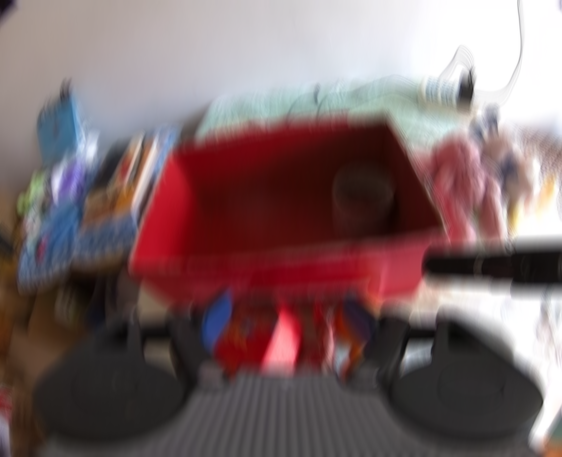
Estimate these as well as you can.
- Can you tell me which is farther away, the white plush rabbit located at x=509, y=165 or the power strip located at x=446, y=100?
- The power strip
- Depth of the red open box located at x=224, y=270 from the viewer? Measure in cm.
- 20.8 cm
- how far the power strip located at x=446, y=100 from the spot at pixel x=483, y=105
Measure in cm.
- 12.7 cm
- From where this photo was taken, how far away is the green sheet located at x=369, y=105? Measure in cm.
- 55.4 cm
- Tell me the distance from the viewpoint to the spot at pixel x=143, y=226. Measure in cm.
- 24.2 cm
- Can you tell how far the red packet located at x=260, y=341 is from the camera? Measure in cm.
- 21.7 cm
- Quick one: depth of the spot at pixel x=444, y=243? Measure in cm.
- 19.2 cm
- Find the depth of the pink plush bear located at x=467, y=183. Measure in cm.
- 25.9 cm
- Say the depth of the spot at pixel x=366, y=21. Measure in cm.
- 47.3 cm
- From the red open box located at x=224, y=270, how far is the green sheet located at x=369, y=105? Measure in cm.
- 54.3 cm
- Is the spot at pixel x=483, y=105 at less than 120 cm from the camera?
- Yes
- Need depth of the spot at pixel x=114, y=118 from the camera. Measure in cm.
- 64.3 cm
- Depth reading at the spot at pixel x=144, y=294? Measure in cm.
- 34.5 cm
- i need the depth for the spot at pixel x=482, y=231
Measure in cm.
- 25.9 cm
